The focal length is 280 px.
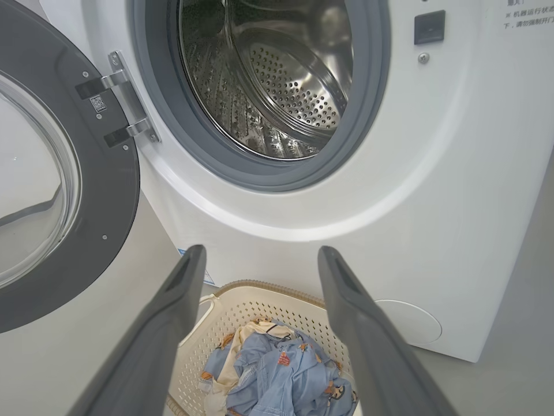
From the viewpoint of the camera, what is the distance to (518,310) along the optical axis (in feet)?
1.647

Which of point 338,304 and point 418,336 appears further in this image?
point 418,336

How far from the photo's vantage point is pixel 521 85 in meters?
0.226

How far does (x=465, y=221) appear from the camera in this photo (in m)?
0.305

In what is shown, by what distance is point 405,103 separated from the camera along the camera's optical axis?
288mm

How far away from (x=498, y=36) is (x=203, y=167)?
1.254 feet

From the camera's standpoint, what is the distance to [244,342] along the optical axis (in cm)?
49.3

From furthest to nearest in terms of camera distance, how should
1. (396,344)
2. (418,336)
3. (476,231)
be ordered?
1. (418,336)
2. (476,231)
3. (396,344)

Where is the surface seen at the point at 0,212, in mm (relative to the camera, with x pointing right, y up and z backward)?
(-373, -4, -343)

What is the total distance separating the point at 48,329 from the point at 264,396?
2.387ft

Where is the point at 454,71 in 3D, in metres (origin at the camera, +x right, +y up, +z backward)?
(0.147, 0.113, -0.253)

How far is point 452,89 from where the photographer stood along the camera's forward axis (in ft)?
0.855

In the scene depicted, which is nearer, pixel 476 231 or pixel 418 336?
pixel 476 231

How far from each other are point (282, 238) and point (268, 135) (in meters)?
0.341

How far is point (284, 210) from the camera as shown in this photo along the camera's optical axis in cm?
44.0

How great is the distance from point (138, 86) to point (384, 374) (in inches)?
19.46

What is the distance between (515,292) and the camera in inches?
20.95

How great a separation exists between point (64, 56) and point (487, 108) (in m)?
0.483

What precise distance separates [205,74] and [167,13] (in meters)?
0.240

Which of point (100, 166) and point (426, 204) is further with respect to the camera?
point (100, 166)

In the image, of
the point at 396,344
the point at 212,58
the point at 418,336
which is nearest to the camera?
the point at 396,344

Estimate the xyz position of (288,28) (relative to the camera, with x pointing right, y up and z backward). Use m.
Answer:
(0.021, 0.381, -0.632)

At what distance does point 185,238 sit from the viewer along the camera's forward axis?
598 mm
